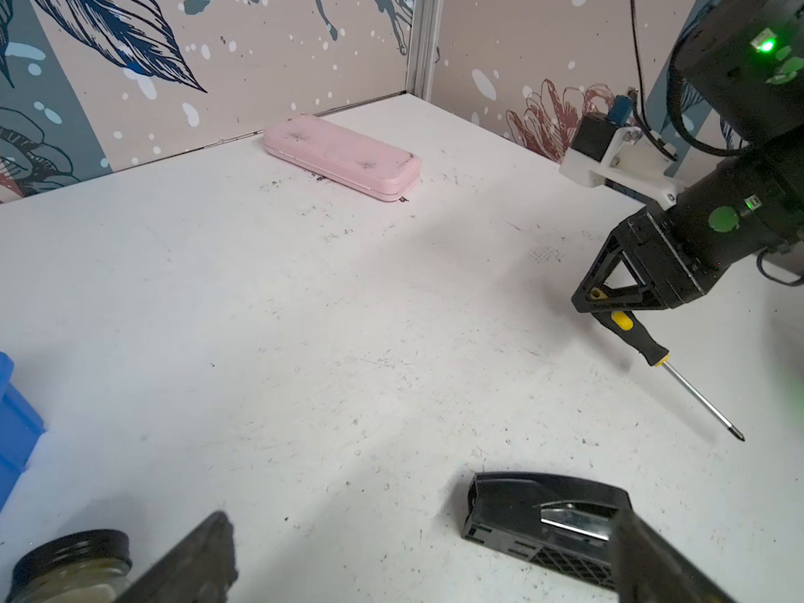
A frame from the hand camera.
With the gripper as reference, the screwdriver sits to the right.
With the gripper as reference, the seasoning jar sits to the left.
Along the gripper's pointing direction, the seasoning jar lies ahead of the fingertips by 4 centimetres.
